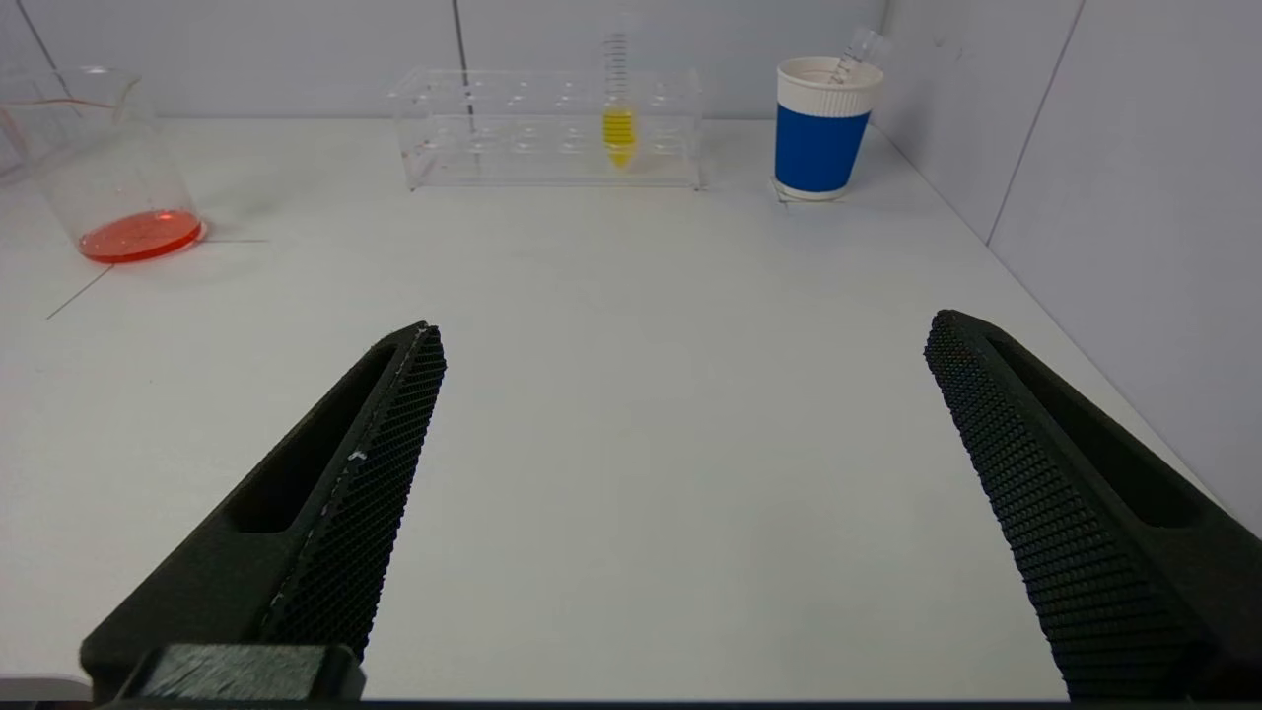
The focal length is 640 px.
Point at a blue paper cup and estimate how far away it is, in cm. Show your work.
Pixel: (825, 109)
Opposite edges: (826, 199), (831, 57)
Size in pixels = √((831 - 826)² + (199 - 57)²) = 142 px
Actual size ≈ 10.9 cm
Depth = focal length × actual size / size in pixels = 640 × 10.9 / 142 = 49.1 cm
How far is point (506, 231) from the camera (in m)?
0.459
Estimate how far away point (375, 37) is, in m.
0.609
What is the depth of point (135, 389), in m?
0.324
